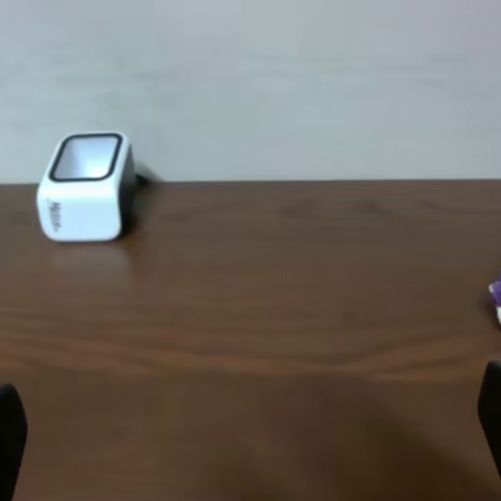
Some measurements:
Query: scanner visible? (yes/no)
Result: Yes.
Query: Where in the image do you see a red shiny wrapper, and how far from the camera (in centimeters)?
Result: I can't see the red shiny wrapper here.
